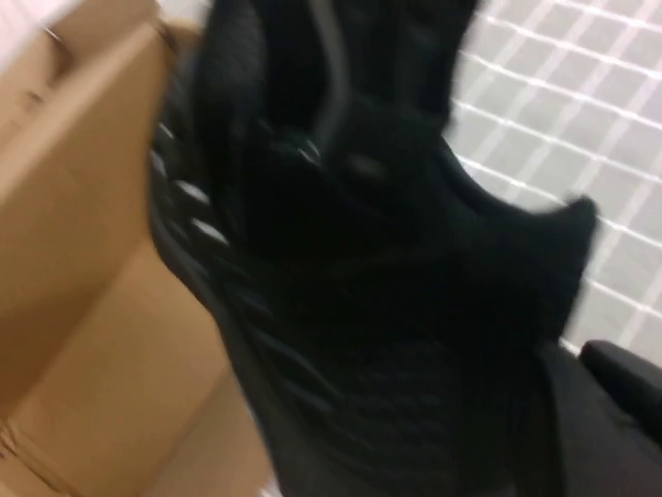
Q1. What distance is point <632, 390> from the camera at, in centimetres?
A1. 9.3 cm

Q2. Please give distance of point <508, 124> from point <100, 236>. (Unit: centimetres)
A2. 33.2 cm

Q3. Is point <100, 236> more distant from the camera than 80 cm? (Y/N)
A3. N

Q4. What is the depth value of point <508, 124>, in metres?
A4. 0.504 m

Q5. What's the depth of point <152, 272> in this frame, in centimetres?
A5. 51.4 cm

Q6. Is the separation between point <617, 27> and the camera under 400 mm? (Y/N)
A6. N

